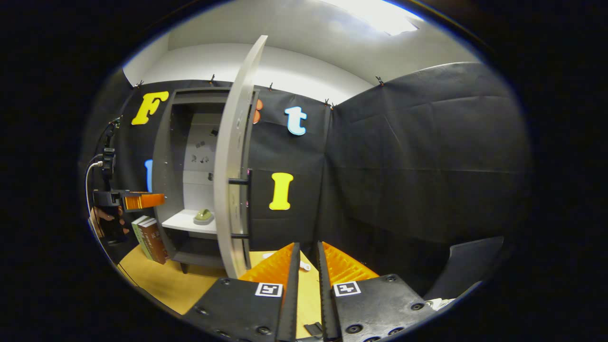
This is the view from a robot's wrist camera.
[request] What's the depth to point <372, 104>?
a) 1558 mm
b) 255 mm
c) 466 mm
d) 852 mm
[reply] d
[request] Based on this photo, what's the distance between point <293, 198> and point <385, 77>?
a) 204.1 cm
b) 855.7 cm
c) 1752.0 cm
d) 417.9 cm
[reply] a
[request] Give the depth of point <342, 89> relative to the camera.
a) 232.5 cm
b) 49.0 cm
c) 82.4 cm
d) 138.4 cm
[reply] d
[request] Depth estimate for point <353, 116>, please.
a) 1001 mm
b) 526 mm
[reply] a
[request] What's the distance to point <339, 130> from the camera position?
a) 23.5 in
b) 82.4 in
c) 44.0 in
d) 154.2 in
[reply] c
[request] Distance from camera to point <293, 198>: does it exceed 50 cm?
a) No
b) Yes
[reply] b
